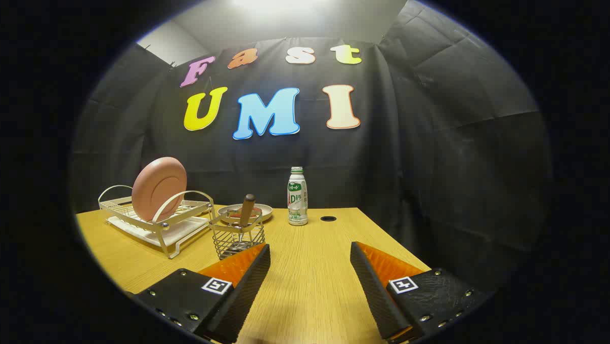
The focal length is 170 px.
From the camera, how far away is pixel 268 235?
396 mm

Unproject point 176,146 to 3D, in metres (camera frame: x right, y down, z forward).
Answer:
(-0.799, -0.192, 0.787)

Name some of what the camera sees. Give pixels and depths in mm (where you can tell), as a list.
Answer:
- desk [308, 290]: 167 mm
- white wire dish rack [154, 219]
- round pink plate [158, 188]

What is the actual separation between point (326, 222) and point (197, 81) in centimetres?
131.1

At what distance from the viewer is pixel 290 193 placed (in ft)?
1.598

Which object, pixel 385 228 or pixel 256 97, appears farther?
pixel 256 97

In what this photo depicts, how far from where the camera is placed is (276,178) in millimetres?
757

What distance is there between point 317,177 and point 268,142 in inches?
11.83

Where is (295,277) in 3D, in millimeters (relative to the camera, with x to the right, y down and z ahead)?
(-17, 182, 203)

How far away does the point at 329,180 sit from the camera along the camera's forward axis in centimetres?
74.1

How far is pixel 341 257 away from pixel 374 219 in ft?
1.773

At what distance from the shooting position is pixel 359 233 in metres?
0.386

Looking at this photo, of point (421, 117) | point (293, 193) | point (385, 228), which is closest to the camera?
point (293, 193)

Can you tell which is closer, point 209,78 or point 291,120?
point 291,120

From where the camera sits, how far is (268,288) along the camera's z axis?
169mm

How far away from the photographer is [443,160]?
0.447 m

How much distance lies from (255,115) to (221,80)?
0.454 metres

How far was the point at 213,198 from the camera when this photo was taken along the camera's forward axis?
0.767 metres
